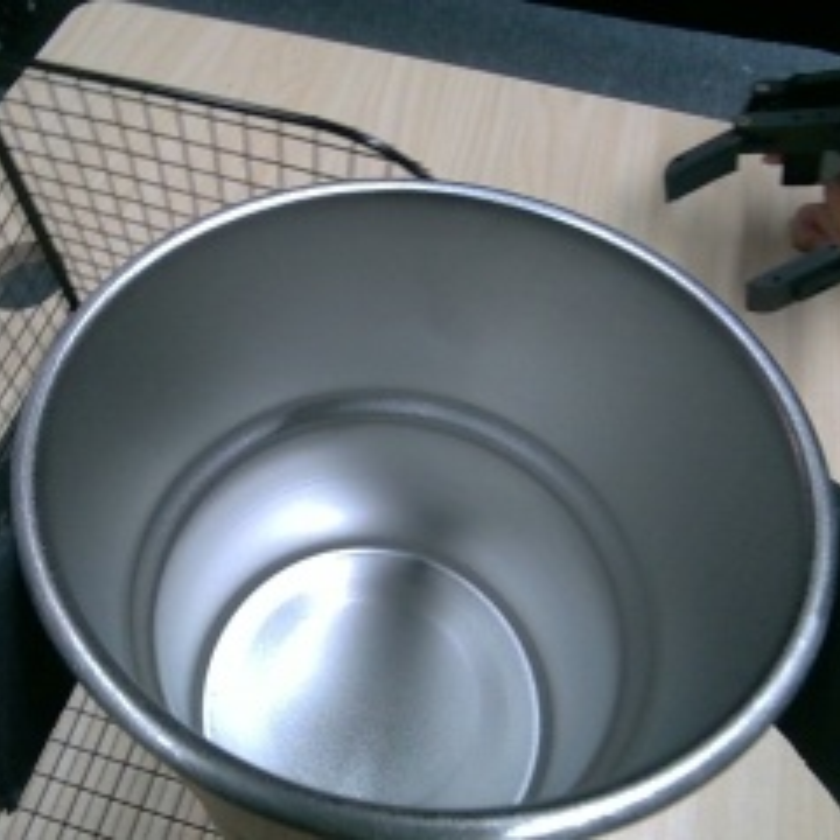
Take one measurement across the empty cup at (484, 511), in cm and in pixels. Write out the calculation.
True size ≈ 7.0 cm
Edge pixels: (15, 511), (834, 511)
Size in the image = 834 - 15 = 819 px
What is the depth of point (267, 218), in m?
0.083
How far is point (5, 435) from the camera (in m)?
0.371
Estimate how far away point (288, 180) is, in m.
0.461
